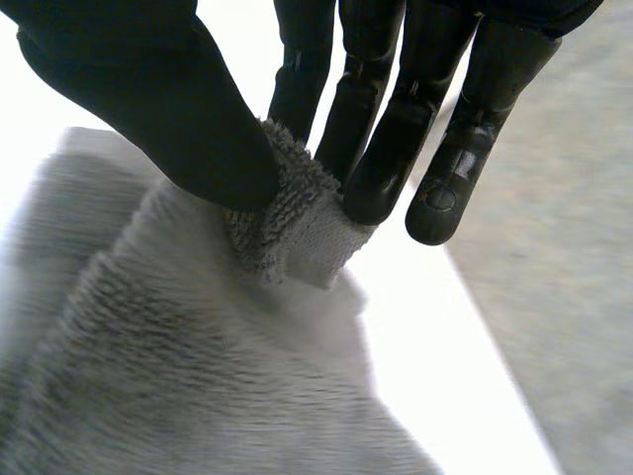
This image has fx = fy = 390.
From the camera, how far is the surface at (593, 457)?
~0.48m
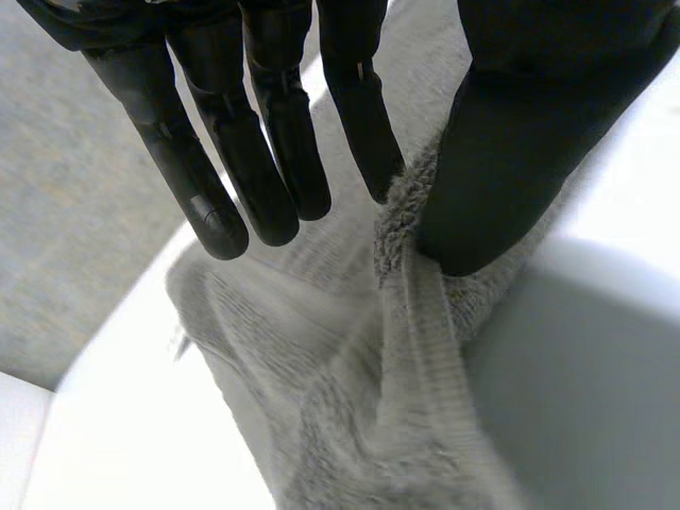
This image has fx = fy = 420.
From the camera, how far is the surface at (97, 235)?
~0.61m
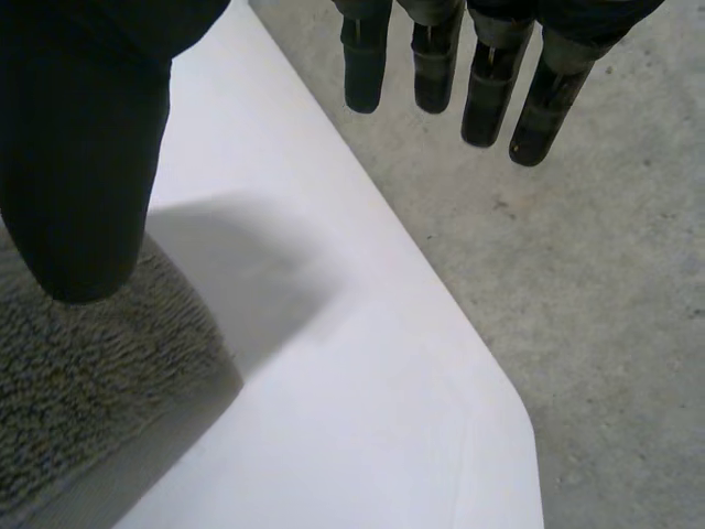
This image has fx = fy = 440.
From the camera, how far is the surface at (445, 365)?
~0.38m
